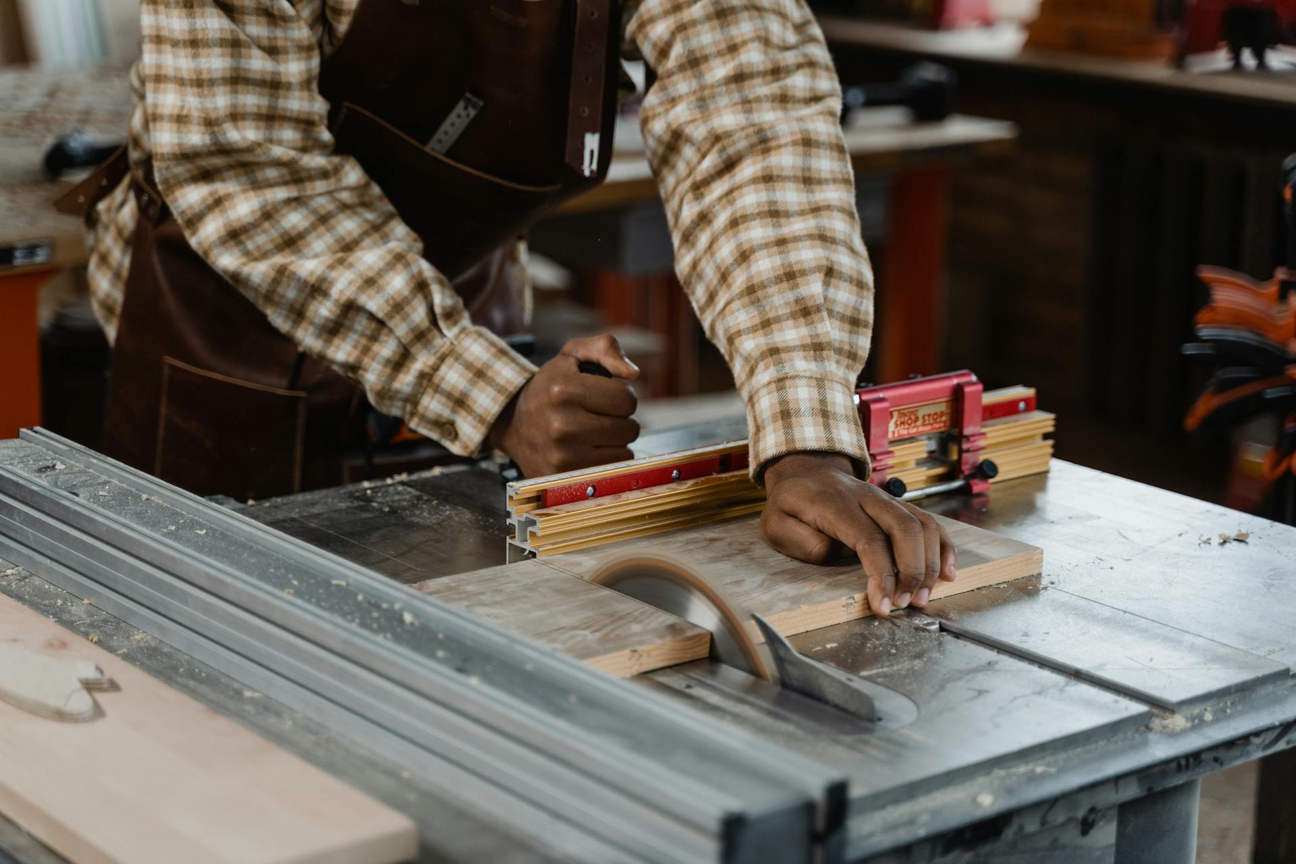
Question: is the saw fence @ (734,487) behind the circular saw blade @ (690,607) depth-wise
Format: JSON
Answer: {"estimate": true}

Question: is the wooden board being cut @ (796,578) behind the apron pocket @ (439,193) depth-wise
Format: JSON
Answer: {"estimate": false}

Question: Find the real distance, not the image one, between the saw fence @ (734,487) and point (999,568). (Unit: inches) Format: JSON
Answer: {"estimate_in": 9.2}

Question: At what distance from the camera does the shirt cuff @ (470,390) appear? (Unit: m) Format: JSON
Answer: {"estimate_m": 1.921}

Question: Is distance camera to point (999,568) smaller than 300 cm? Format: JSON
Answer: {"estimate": true}

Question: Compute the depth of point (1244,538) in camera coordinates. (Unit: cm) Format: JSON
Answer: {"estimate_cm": 183.4}

